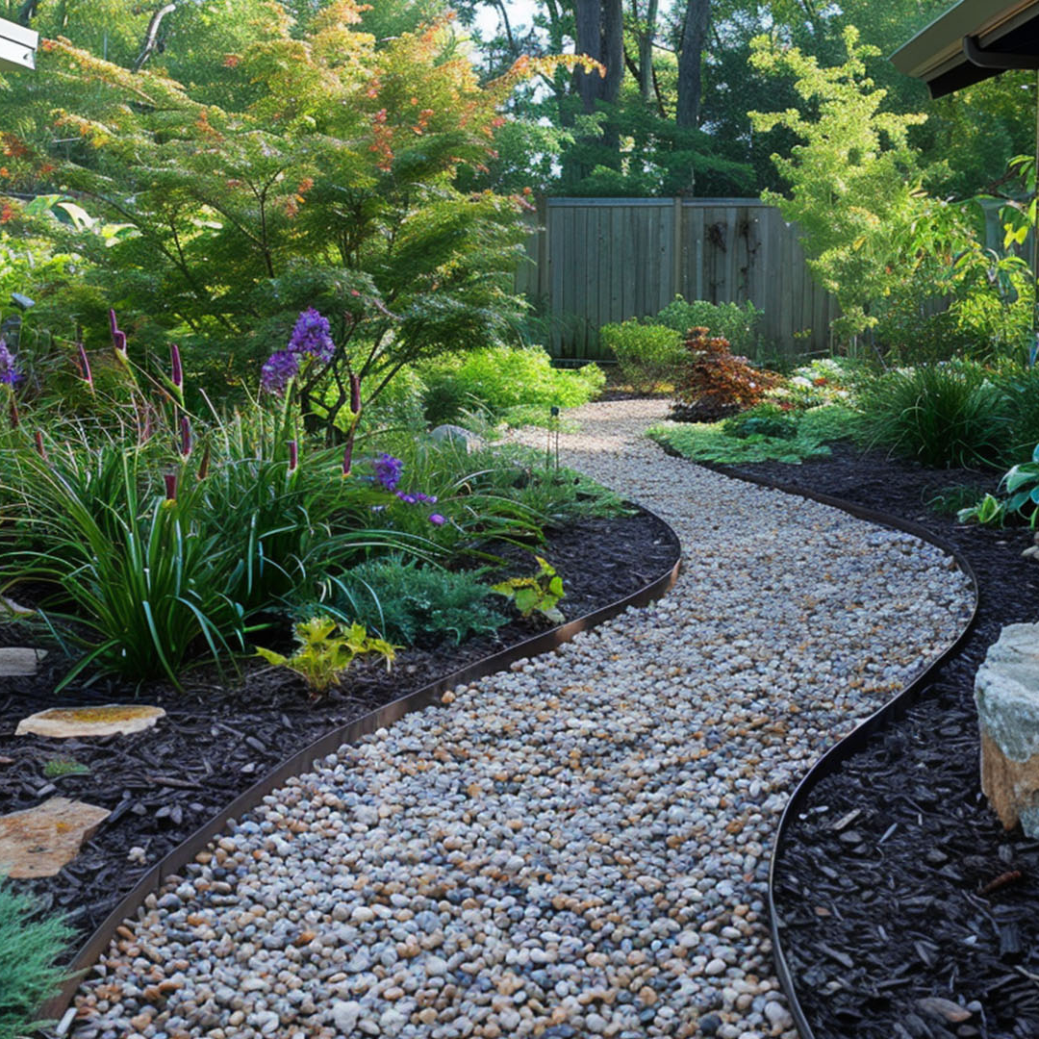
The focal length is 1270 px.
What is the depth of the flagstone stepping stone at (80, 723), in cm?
304.7
